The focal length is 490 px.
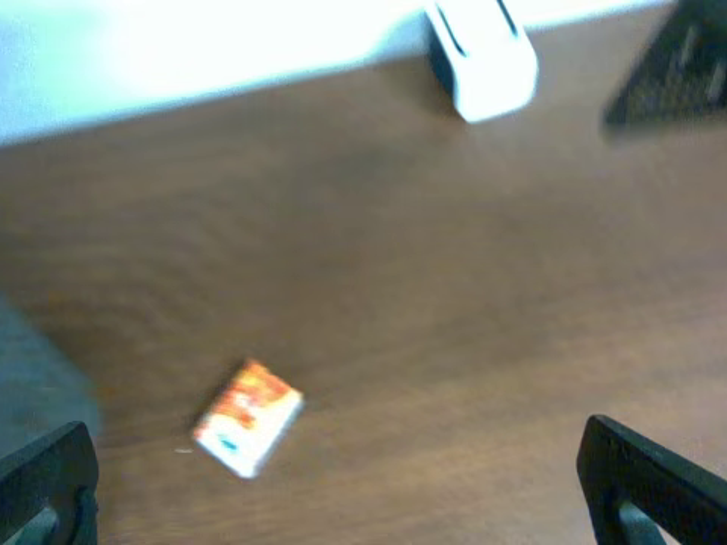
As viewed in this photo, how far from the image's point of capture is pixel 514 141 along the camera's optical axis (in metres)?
0.55

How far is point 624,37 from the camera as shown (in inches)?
24.76

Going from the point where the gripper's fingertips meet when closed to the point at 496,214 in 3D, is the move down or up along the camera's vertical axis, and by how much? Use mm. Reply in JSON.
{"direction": "up", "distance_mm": 92}

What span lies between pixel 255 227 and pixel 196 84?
232mm

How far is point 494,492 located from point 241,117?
0.49m

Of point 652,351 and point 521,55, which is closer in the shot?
point 652,351

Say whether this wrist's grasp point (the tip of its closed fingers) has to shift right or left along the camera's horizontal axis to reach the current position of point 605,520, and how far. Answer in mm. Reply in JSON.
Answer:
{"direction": "right", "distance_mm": 48}

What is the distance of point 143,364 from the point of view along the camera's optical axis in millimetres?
433

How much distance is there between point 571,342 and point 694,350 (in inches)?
3.83

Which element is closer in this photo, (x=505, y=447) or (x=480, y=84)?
(x=505, y=447)

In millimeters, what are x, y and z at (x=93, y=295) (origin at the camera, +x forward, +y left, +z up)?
(473, 268, -23)

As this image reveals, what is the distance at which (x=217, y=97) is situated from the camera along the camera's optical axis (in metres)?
0.61

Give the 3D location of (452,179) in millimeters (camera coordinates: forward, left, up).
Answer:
(524, -93, 98)

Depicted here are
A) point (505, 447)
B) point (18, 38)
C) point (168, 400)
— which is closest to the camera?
point (505, 447)

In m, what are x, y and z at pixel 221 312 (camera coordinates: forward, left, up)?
(0.456, 0.133, -0.038)

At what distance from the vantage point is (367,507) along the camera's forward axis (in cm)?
36.5

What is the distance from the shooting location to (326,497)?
1.214 ft

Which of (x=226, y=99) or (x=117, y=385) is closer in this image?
(x=117, y=385)

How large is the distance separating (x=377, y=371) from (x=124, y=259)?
28.4cm

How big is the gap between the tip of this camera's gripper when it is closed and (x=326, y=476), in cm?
31.0

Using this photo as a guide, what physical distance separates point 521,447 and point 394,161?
315 mm

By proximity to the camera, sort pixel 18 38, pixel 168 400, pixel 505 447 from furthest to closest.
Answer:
pixel 18 38 > pixel 168 400 > pixel 505 447

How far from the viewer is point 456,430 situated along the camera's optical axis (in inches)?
15.42

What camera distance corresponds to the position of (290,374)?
1.383ft

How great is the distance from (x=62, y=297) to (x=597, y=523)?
1.685ft

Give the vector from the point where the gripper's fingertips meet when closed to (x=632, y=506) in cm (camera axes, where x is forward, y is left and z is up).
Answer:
(-1.3, -4.9, -0.4)

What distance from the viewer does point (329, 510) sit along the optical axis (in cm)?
36.5
